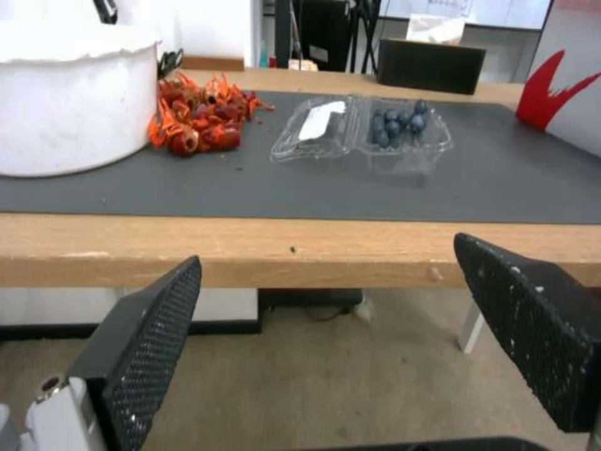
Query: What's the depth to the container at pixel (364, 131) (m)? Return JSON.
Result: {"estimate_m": 0.381}
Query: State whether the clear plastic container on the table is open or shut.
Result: The clear plastic container is open.
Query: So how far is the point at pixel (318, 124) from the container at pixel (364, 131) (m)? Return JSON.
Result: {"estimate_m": 0.057}
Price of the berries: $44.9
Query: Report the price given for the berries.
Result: The price given for the berries is $44.9.
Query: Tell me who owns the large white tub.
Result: I can't tell from the photo who owns the white tub.
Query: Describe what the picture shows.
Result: A gripper's two dark textured fingers face a wooden-edged table with a grey top, holding a large white tub, a pile of red crayfish and a clear plastic container of dark blue berries.
